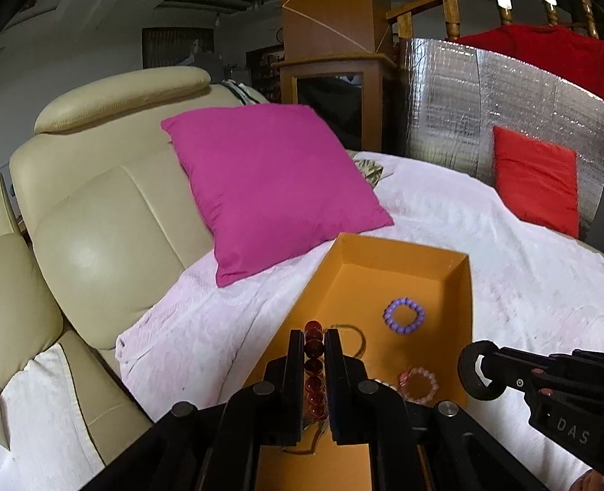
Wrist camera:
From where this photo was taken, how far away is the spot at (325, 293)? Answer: 0.371 meters.
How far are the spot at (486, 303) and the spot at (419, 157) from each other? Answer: 0.892 meters.
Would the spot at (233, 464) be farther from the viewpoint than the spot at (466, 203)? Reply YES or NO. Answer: NO.
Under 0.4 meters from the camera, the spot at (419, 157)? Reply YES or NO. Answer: NO.
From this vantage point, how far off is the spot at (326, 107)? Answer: 0.939 meters.
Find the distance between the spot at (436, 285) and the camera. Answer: 0.355 meters.
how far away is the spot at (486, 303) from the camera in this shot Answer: 0.323 meters.
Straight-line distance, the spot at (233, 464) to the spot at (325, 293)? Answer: 0.336 meters.
